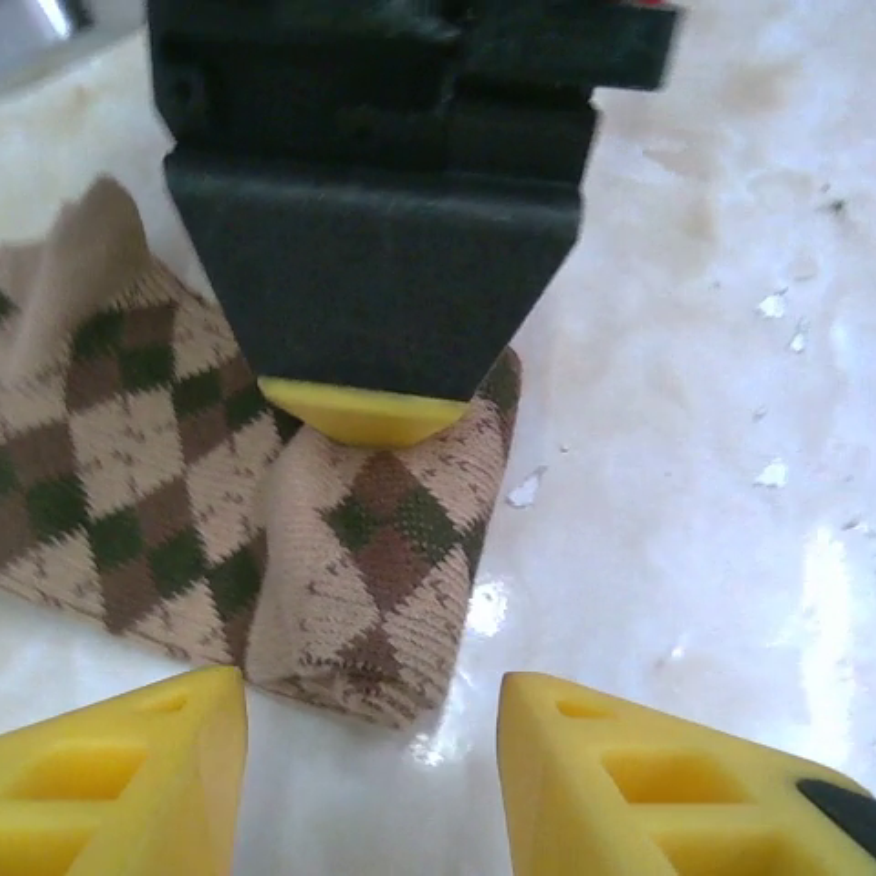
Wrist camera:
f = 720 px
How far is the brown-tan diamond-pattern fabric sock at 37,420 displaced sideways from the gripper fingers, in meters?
Left 0.072 meters
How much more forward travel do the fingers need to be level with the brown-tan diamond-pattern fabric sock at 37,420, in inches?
2.8 inches
